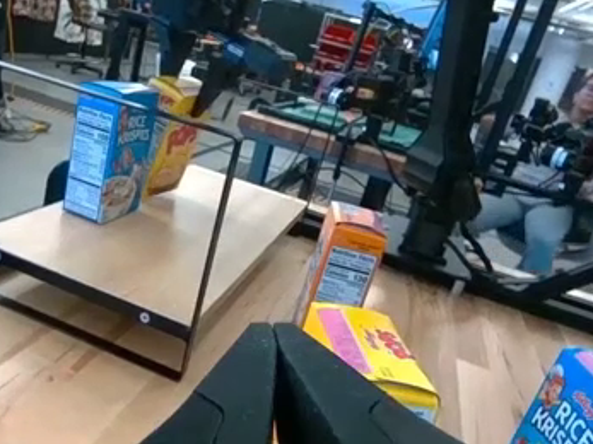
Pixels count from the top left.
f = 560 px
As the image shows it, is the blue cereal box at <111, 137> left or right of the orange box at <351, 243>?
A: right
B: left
B
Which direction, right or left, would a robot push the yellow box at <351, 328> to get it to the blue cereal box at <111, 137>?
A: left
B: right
A
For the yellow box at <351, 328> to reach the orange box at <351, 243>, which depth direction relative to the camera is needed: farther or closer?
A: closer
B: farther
B
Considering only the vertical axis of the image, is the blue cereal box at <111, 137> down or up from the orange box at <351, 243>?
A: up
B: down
A
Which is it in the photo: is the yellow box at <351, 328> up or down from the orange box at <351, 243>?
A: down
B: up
A
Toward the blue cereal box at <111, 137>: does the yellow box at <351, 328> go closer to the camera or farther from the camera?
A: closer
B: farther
B
